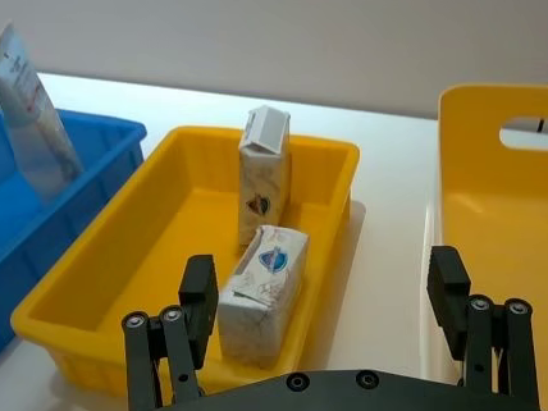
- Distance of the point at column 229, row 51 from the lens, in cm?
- It's 64.0 centimeters away.
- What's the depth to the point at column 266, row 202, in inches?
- The camera is 16.1 inches from the point at column 266, row 202.
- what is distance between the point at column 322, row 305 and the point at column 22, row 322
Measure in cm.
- About 20.9 centimeters apart.
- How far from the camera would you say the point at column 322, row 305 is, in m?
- Roughly 0.399 meters from the viewpoint.
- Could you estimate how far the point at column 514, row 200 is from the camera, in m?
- Around 0.459 meters.
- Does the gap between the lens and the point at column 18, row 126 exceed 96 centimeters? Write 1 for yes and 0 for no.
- 0
